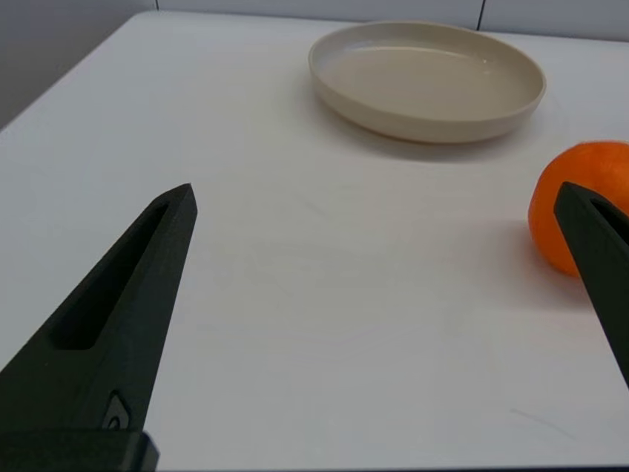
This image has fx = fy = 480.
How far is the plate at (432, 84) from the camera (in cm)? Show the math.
Actual size: about 20.4 cm
Edge pixels: (310, 68), (541, 96)
Apparent size = sqrt((541 - 310)^2 + (96 - 68)^2) = 233 px
Distance = focal length * actual size / apparent size = 480 * 20.4 / 233 = 42.0 cm
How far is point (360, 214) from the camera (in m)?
0.32
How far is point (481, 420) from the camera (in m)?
0.22
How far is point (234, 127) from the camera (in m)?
0.40
